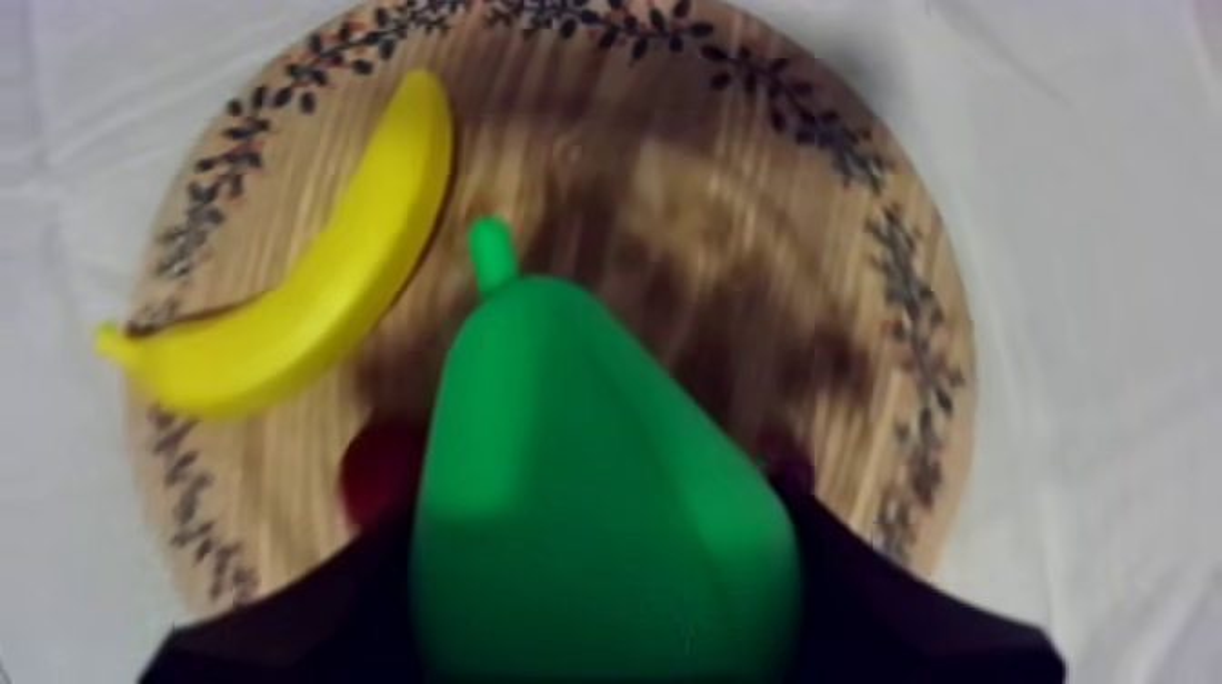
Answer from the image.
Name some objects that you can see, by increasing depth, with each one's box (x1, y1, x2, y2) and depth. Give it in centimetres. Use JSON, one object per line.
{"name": "yellow toy banana", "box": [95, 71, 453, 418], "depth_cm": 18.8}
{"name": "red toy fruit", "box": [338, 418, 427, 529], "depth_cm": 19.1}
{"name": "round wooden board", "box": [129, 0, 975, 615], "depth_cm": 22.5}

